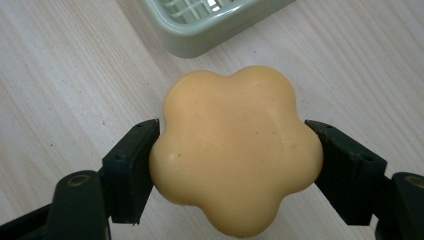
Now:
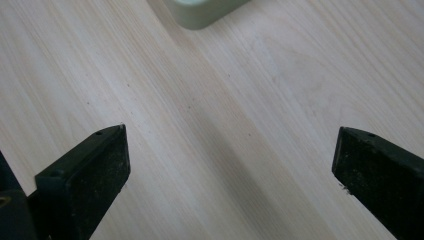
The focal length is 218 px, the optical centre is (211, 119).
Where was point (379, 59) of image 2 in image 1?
[389, 100]
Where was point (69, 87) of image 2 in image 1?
[26, 124]
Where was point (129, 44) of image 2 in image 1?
[105, 72]
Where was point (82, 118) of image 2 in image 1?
[44, 164]
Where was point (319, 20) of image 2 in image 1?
[328, 53]
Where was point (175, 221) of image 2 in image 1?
out of view
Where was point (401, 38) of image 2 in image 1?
[412, 78]
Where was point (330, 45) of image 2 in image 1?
[339, 82]
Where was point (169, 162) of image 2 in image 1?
[154, 218]
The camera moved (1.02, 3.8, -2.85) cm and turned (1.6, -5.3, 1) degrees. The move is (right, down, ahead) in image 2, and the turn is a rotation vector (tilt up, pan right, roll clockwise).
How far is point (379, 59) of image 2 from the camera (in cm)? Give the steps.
In image 1: (389, 100)
Lens distortion: small
Corrected for the turn = (389, 100) rotated by (-1.6, 5.3, -1) degrees = (425, 101)
Disparity in x = 425 - 379 = 46 px
Pixels from centre = 425 - 211 = 214 px
Depth = (focal length · move right - pixels from centre · move ahead) / disparity = (218 · 1.02 - 214 · (-2.85)) / 46 = (222.36 - (-609.9)) / 46 = 832.26 / 46 = 18.1 cm
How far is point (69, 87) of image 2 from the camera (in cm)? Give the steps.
In image 1: (26, 124)
Lens distortion: small
Corrected for the turn = (26, 124) rotated by (-1.6, 5.3, -1) degrees = (58, 132)
Disparity in y = 132 - 87 = 45 px
Pixels from centre = 132 - 119 = 13 px
Depth = (focal length · move down - pixels from centre · move ahead) / disparity = (218 · 3.8 - 13 · (-2.85)) / 45 = (828.4 - (-37.05)) / 45 = 865.45 / 45 = 19.2 cm
